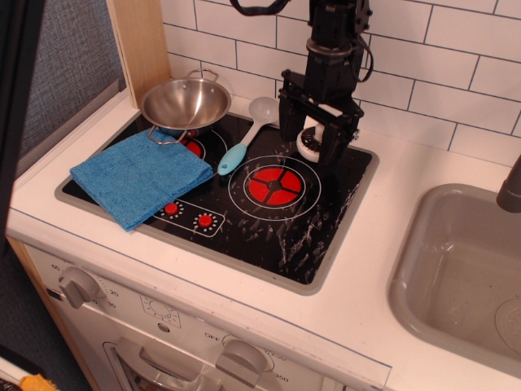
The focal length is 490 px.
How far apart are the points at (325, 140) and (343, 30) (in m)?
0.098
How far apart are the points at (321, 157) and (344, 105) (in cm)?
5.7
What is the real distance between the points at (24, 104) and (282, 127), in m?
0.354
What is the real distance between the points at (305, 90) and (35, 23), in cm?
32.6
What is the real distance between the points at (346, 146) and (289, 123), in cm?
6.5
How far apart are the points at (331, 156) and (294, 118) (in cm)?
5.9
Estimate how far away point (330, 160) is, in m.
0.481
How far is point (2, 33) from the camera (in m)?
0.153
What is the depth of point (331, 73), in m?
0.440
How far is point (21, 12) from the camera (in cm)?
15.6
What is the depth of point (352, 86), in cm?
47.0
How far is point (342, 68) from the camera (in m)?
0.446
